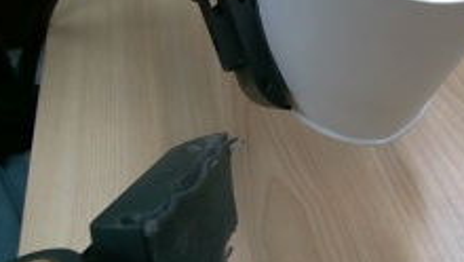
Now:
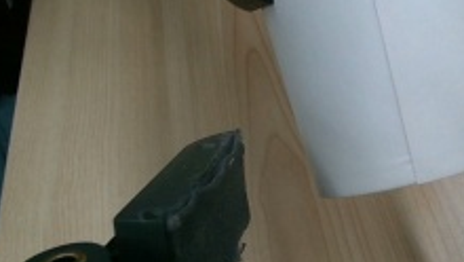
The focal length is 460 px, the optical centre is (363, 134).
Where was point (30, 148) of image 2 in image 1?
[45, 204]
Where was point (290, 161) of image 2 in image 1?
[289, 202]
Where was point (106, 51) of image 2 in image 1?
[114, 109]
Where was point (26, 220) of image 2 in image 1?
out of view
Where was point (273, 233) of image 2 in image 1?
out of view
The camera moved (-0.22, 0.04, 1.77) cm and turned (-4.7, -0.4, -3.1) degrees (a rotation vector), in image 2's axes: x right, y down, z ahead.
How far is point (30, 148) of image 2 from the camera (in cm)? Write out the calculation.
In image 1: (45, 204)
Lens distortion: small
Corrected for the turn = (45, 204) rotated by (4.7, 0.4, 3.1) degrees = (50, 149)
Parallax in x = 50 - 30 = 20 px
Pixels from centre = 50 - 363 = -313 px
Depth = (focal length × move right - pixels from centre × move ahead) / parallax = (460 × (-0.22) - (-313) × 1.77) / 20 = (-101.2 - (-554.01)) / 20 = 452.81 / 20 = 22.6 cm
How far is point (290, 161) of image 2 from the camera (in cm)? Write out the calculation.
In image 1: (289, 202)
Lens distortion: small
Corrected for the turn = (289, 202) rotated by (4.7, 0.4, 3.1) degrees = (290, 160)
Parallax in y = 160 - 161 = -1 px, too small to triangulate
Depth ≈ 20.8 cm
